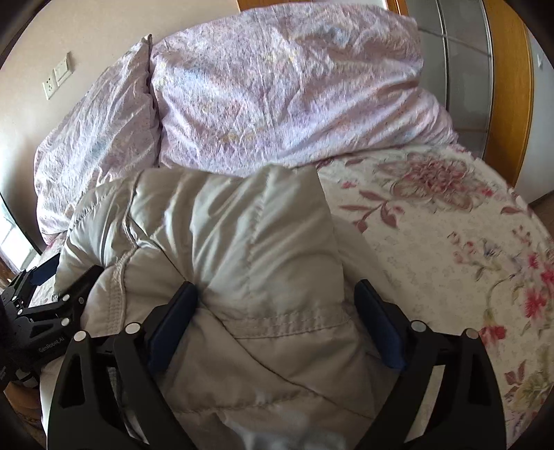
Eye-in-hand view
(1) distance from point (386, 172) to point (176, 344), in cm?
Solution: About 30.0 cm.
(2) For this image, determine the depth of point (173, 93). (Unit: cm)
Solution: About 29.9 cm.
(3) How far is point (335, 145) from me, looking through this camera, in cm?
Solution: About 29.8 cm.
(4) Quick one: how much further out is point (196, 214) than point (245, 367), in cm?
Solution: About 4.7 cm.
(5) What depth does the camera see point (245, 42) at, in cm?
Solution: About 24.9 cm.
